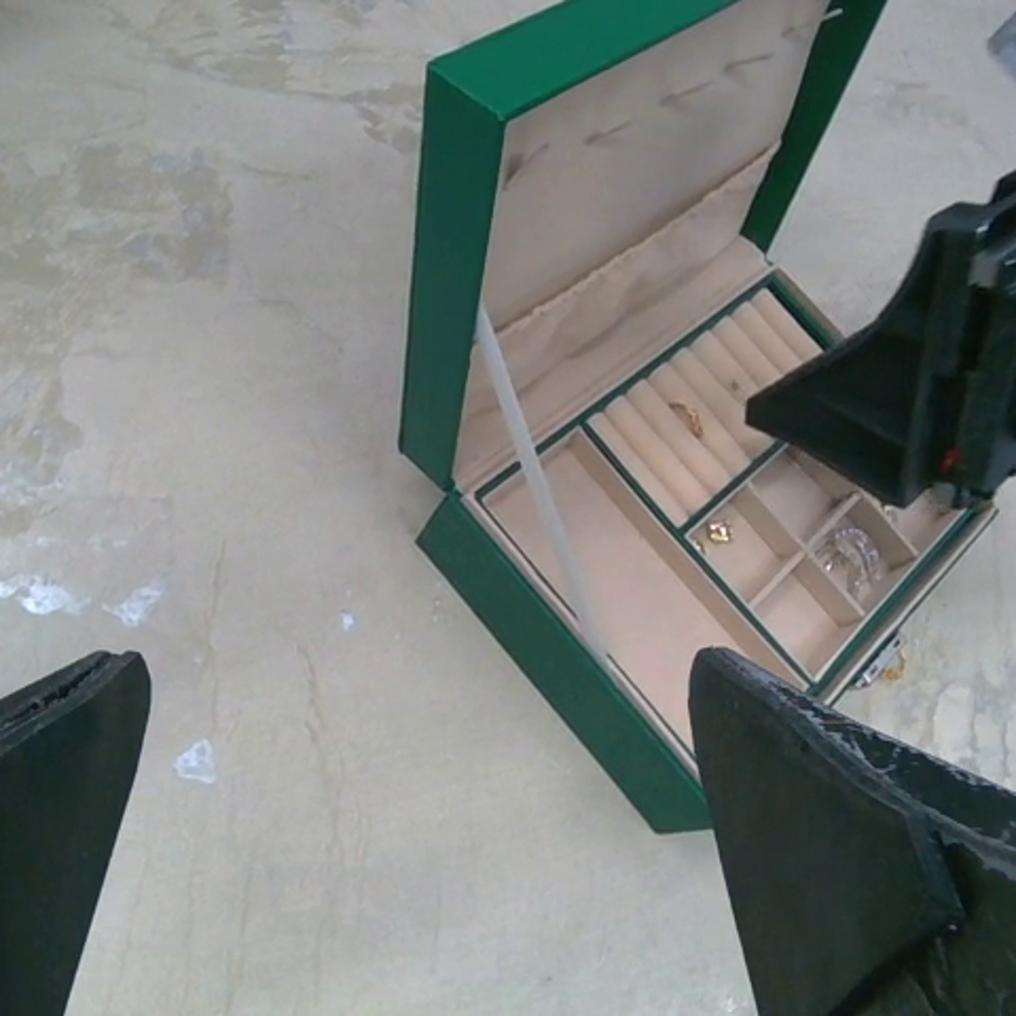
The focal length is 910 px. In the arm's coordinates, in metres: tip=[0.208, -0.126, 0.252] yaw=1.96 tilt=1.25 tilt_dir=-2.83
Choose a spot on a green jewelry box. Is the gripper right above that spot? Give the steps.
Green jewelry box: pixel (638, 538)
Going straight down, the gripper lands at: (287, 814)
Error right in the picture ≈ 0.141 m
Error up in the picture ≈ 0.117 m
Picture right, in the arm's axes = (cos(yaw), sin(yaw)) = (cos(1.96), sin(1.96)) = (-0.379, 0.925)
Picture up, in the arm's axes = (-sin(yaw), cos(yaw)) = (-0.925, -0.379)
Move = error right · picture right + error up · picture up = 0.141 · (-0.379, 0.925) + 0.117 · (-0.925, -0.379) = (-0.162, 0.086) m
Goal = tip + move = (0.208, -0.126) + (-0.162, 0.086) = (0.046, -0.040) m
Distance to move = √((-0.162)² + 0.086²) = 0.183 m
Lined up (within 0.02 m)? 0.183 ≥ 0.02, so no
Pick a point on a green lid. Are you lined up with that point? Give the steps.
Green lid: pixel (669, 85)
Going straight down, the gripper lands at: (287, 814)
Error right in the picture ≈ 0.097 m
Error up in the picture ≈ 0.227 m
Picture right, in the arm's axes = (cos(yaw), sin(yaw)) = (cos(1.96), sin(1.96)) = (-0.379, 0.925)
Picture up, in the arm's axes = (-sin(yaw), cos(yaw)) = (-0.925, -0.379)
Move = error right · picture right + error up · picture up = 0.097 · (-0.379, 0.925) + 0.227 · (-0.925, -0.379) = (-0.247, 0.004) m
Goal = tip + move = (0.208, -0.126) + (-0.247, 0.004) = (-0.039, -0.122) m
Distance to move = √((-0.247)² + 0.004²) = 0.247 m
Lined up (within 0.02 m)? 0.247 ≥ 0.02, so no
